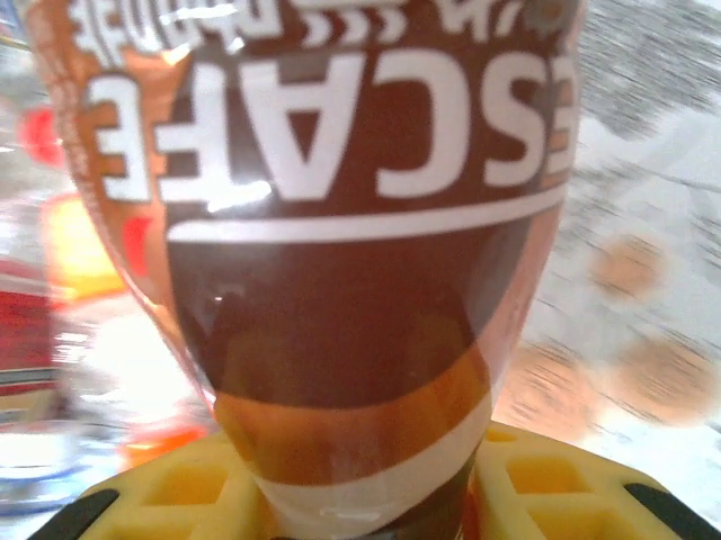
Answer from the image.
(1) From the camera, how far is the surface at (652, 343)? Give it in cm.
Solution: 14.5 centimeters
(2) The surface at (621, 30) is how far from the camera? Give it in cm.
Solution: 16.4 centimeters
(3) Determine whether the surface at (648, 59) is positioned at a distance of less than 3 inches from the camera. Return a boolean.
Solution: False
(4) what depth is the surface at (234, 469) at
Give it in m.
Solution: 0.069 meters
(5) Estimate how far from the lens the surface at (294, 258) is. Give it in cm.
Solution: 4.4 centimeters
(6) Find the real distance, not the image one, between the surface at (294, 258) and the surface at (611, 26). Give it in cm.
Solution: 18.2 centimeters
